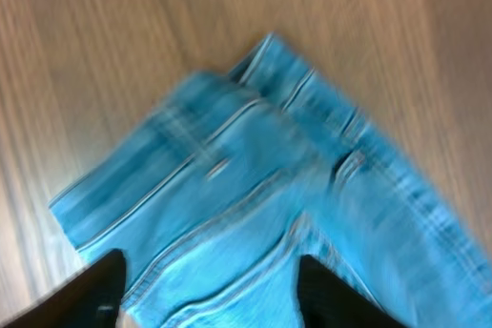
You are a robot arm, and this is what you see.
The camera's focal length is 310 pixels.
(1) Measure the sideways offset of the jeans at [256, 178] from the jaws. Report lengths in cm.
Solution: Right by 3.2 cm.
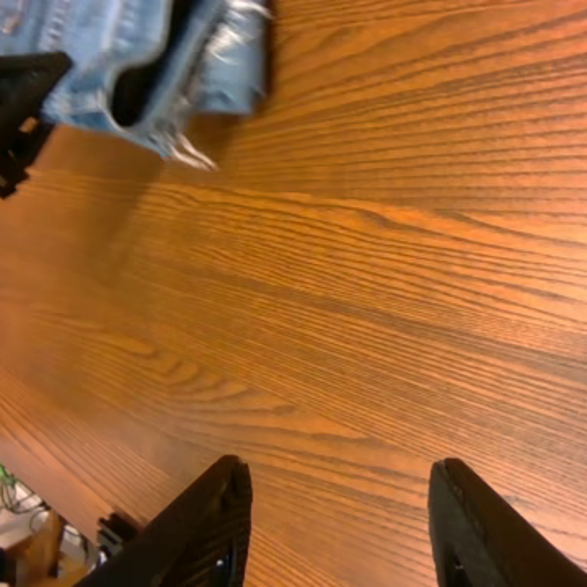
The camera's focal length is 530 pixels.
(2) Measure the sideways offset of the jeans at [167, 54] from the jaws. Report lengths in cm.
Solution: Left by 12.8 cm.
